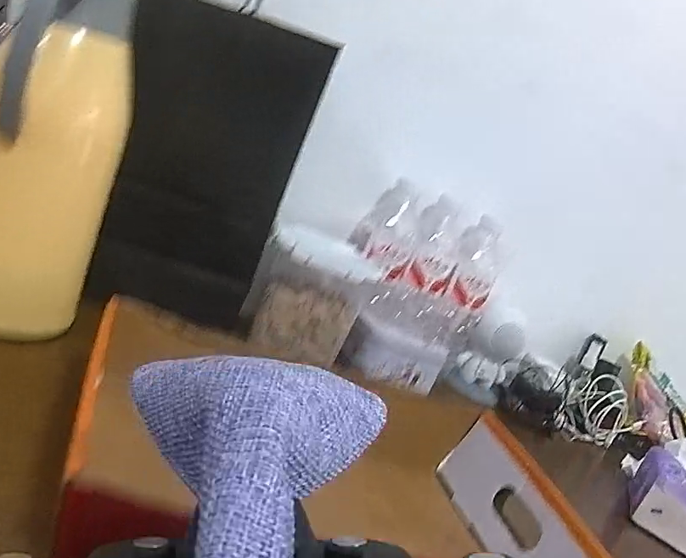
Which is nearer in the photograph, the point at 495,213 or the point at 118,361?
the point at 118,361

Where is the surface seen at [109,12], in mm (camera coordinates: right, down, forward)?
(-171, -211, 434)

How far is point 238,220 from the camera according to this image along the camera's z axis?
2.038 feet

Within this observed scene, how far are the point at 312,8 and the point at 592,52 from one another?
1.304 ft

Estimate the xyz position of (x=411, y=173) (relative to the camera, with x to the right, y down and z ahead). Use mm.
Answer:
(86, -132, 782)

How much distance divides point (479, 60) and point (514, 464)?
0.51 m

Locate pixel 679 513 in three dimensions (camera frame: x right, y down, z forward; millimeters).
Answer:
(390, 246, 608)

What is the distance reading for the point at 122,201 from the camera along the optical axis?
0.59 m

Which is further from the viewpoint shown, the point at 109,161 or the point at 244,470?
the point at 109,161

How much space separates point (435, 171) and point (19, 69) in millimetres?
534

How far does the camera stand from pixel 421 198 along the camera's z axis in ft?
2.57

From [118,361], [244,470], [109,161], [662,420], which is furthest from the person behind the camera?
[662,420]

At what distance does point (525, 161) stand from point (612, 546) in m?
0.50

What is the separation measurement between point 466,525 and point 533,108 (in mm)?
558

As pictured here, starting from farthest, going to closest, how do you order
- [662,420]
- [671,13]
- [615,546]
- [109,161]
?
[662,420], [671,13], [615,546], [109,161]

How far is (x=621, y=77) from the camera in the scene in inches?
32.61

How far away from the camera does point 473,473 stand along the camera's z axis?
50.4cm

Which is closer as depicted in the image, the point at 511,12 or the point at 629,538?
the point at 629,538

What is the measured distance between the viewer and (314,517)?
0.40m

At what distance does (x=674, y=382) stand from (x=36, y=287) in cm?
103.4

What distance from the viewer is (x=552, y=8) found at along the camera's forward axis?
0.77 metres

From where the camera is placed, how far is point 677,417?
958mm

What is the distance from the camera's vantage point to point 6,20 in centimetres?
50.2
